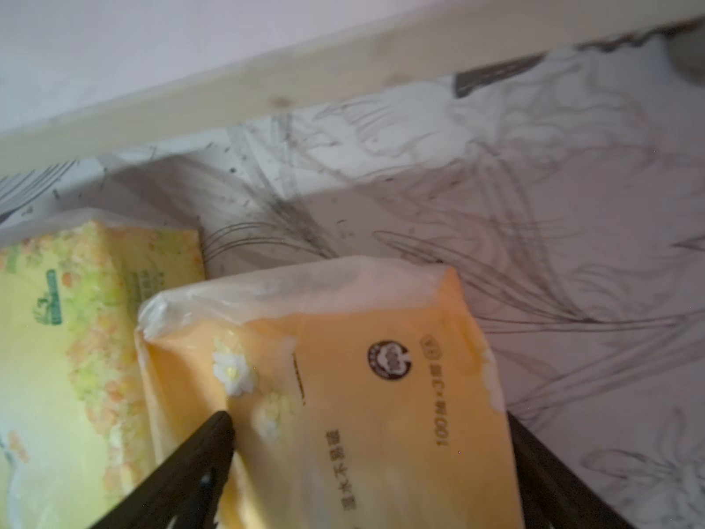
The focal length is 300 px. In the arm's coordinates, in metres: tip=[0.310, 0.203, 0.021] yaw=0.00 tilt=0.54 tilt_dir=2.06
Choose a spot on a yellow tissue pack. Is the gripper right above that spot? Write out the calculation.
Yellow tissue pack: at (47, 436)
Spot straight below the gripper: (371, 408)
Offset right in the image ~ -0.098 m
Offset up in the image ~ -0.004 m
Image right, in the arm's axes = (cos(yaw), sin(yaw)) = (cos(0.00), sin(0.00)) = (1.000, 0.000)
Image up, in the arm's axes = (-sin(yaw), cos(yaw)) = (0.000, 1.000)
Move = offset right * image right + offset up * image up = -0.098 * (1.000, 0.000) + (-0.004) * (0.000, 1.000) = (-0.098, -0.004) m
Target = tip + move = (0.310, 0.203) + (-0.098, -0.004) = (0.212, 0.199) m
Distance to move = sqrt((-0.098)**2 + (-0.004)**2) = 0.098 m
Lined up (within 0.02 m)? 0.098 >= 0.02, so no
